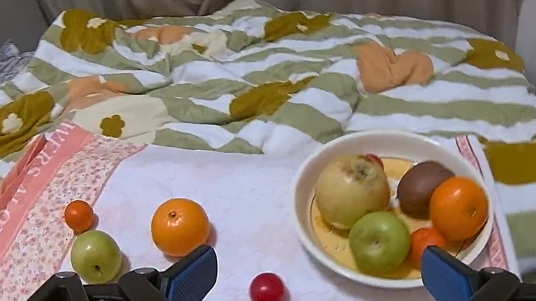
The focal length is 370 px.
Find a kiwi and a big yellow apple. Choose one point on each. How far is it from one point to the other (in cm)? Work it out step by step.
Kiwi: pixel (423, 181), depth ≈ 34.9 cm
Big yellow apple: pixel (351, 189), depth ≈ 31.9 cm
Gap across the image ≈ 7.5 cm
Depth gap = 34.9 - 31.9 = 3.0 cm
Distance = √(gap across the image² + depth gap²) = √(7.5² + 3.0²) = 8.1 cm
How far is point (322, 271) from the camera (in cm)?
32.6
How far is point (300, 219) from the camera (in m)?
0.34
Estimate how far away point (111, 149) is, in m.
0.50
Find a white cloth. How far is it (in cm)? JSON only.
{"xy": [262, 191], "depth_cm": 40.4}
